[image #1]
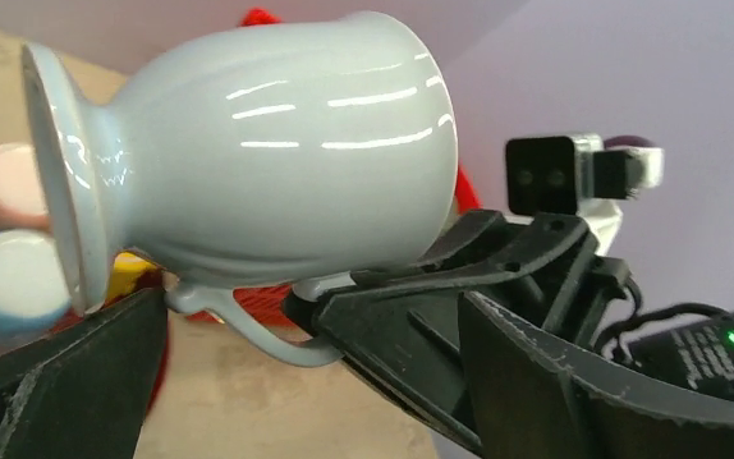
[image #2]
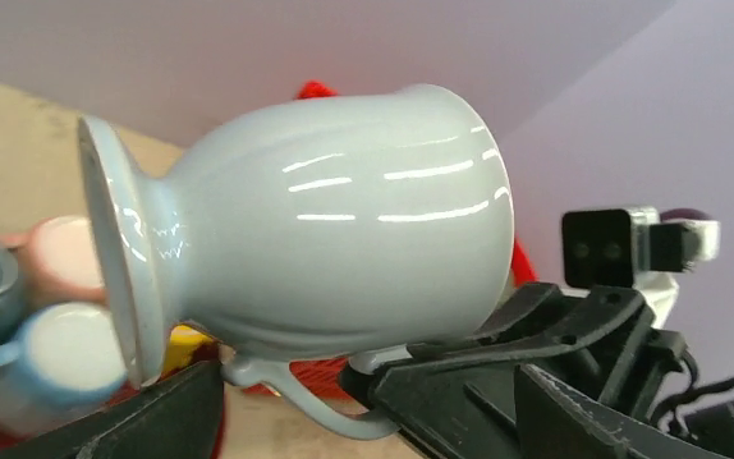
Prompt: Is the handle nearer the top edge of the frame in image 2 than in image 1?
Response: no

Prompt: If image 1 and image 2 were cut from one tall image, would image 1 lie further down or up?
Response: down

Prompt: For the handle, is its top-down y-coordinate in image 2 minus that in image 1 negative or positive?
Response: positive

